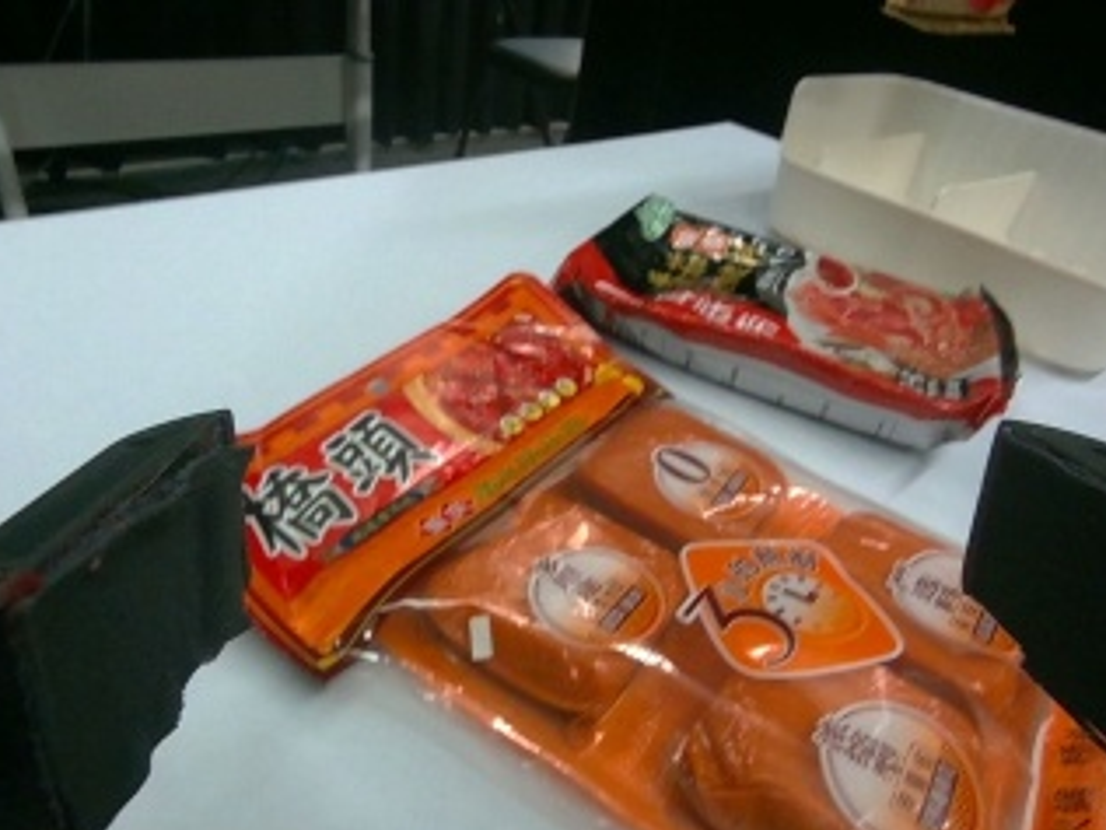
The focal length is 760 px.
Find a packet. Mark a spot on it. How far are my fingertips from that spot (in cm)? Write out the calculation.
Where the fingertips would meet: pixel (600, 471), depth ~ 11.4 cm
Packet: pixel (876, 355), depth ~ 31.8 cm
Forward = object depth - fingertip depth = 31.8 - 11.4 = 20.4 cm
Right of the fingertips ~ 13.3 cm
Down from the fingertips ~ -3.5 cm
Straight-line distance = sqrt(forward**2 + right**2 + down**2) = sqrt(20.4**2 + 13.3**2 + (-3.5)**2) = 24.6 cm
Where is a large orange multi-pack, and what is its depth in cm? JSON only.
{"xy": [712, 639], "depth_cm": 19.2}
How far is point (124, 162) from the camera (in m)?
1.96
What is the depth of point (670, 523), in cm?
22.9
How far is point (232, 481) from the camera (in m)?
0.08
